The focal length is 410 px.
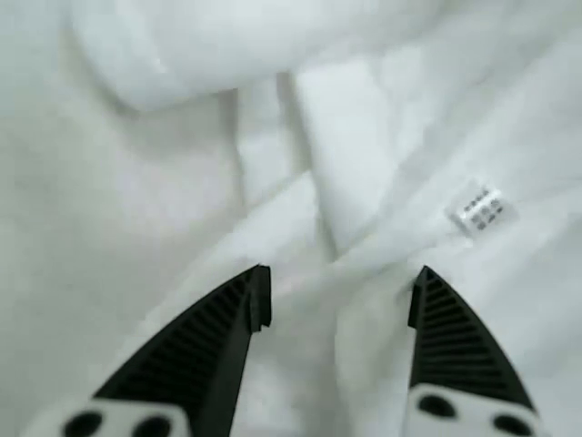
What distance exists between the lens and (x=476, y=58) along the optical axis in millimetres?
138

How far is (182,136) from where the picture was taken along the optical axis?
0.154m

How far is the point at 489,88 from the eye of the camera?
0.449 ft

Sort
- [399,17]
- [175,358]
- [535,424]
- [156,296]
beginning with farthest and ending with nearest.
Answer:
1. [156,296]
2. [399,17]
3. [175,358]
4. [535,424]

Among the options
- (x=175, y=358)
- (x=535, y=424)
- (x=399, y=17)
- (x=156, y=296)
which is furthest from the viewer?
(x=156, y=296)

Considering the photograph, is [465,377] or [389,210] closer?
[465,377]

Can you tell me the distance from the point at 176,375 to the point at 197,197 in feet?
0.280

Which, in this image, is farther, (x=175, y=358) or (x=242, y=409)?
(x=242, y=409)

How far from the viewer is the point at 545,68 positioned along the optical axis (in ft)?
0.440

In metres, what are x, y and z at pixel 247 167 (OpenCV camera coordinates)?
(-0.016, -0.019, 0.154)

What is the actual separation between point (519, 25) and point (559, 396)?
0.139 meters

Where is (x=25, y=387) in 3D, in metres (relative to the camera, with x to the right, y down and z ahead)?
(-0.123, 0.078, 0.190)

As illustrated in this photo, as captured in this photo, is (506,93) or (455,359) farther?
(506,93)

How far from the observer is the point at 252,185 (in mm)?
156

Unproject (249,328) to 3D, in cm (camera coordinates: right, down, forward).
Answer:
(-1.2, 3.2, 12.0)

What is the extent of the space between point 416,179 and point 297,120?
4.7 cm

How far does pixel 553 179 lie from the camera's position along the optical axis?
140 millimetres

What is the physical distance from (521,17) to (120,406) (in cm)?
15.5

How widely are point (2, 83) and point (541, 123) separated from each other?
19.6 centimetres

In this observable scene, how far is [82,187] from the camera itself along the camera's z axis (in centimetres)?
16.4

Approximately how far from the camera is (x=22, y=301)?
0.588 feet

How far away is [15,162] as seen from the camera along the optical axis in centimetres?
16.4

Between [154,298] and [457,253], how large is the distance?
12.1 cm
